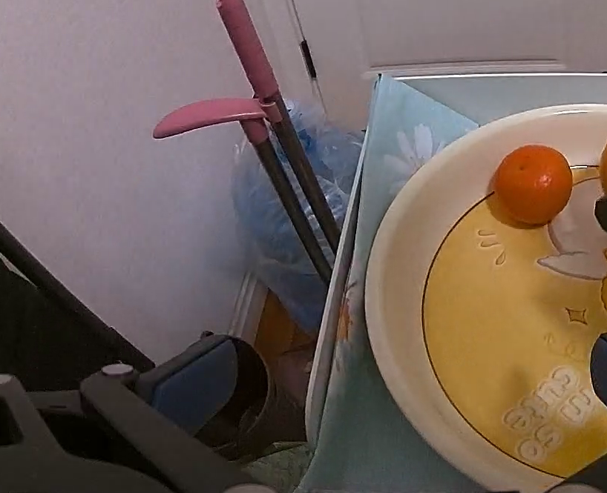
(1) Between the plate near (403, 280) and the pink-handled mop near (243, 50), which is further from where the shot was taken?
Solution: The pink-handled mop
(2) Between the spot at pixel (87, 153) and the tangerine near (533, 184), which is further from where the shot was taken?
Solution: The spot at pixel (87, 153)
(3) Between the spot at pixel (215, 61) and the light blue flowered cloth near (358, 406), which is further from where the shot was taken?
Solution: The spot at pixel (215, 61)
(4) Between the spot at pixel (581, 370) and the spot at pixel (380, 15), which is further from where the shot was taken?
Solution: The spot at pixel (380, 15)
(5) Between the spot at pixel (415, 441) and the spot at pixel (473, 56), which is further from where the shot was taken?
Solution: The spot at pixel (473, 56)
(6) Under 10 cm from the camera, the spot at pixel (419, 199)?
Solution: No
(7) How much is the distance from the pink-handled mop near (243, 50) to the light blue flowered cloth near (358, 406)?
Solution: 30.3 cm
